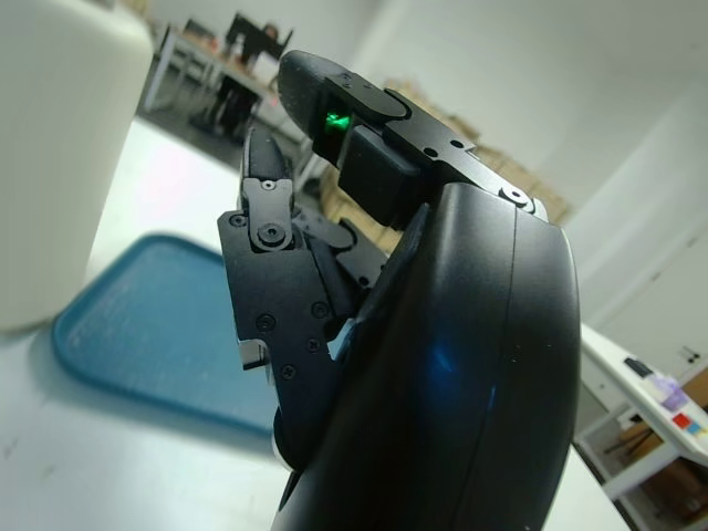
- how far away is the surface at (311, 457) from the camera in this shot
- 6.4 centimetres
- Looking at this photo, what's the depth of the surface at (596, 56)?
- 304.1 centimetres
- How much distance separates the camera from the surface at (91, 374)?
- 17.7 centimetres
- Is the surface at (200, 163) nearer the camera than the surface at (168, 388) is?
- no
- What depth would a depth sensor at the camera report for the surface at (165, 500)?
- 15.8 centimetres
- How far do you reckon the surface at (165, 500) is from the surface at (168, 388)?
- 5.9 centimetres
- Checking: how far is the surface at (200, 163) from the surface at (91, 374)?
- 41.0 centimetres
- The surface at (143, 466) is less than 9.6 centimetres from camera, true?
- no
